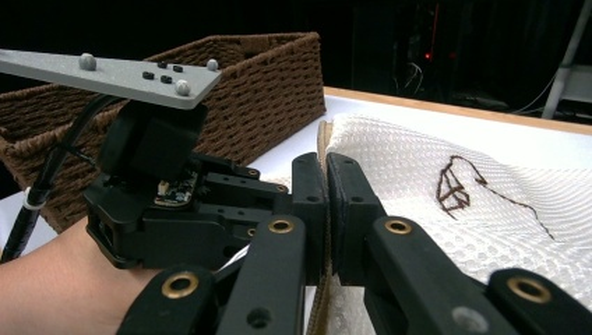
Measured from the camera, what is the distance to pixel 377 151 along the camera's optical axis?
0.561 ft

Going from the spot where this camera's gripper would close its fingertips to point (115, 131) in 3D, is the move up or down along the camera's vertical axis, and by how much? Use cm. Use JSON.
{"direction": "up", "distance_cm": 2.3}

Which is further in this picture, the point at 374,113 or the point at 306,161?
the point at 374,113

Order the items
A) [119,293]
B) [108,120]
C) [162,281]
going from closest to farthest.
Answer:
[162,281]
[119,293]
[108,120]

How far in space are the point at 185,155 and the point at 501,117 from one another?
45.2 cm

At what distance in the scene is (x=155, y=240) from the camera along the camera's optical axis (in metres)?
0.130

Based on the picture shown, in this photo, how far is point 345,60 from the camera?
154.2cm

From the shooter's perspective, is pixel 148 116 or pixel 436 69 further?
pixel 436 69

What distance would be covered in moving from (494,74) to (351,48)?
949mm

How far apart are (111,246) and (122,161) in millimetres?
39

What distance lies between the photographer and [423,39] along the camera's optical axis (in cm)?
179.4

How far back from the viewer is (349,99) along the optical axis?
1.719 ft

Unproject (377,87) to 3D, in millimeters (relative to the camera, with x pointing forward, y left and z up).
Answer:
(1585, -434, 425)

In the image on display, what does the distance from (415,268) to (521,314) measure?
1.7cm

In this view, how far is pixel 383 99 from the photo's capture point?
51.8 centimetres

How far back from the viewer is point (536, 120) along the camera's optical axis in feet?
1.361

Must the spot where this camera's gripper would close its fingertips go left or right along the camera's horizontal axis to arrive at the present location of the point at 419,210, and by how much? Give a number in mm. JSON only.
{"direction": "right", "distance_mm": 69}

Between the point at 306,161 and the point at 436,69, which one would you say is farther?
the point at 436,69

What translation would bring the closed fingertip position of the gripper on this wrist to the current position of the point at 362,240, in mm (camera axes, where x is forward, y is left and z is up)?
(-34, -8, -10)

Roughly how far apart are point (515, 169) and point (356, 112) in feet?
0.783

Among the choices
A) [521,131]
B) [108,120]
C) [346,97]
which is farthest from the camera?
[346,97]

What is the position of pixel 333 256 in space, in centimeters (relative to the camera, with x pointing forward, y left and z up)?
(8.8, -1.1, -2.6)

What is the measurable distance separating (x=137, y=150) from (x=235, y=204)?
0.069 meters

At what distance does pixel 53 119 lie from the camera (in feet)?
1.413

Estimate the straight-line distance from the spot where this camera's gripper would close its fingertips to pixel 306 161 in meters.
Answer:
0.014

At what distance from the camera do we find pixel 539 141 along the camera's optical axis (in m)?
0.347

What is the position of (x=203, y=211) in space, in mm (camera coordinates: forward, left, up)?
(145, 44, -21)
